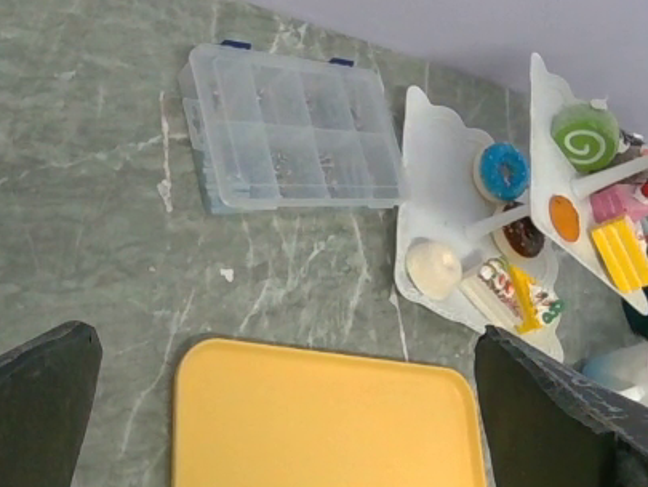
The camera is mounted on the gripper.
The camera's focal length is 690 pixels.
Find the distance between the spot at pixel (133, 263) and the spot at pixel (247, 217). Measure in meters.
Approx. 0.113 meters.
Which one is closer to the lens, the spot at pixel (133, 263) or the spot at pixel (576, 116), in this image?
The spot at pixel (133, 263).
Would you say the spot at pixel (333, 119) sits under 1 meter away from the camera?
Yes.
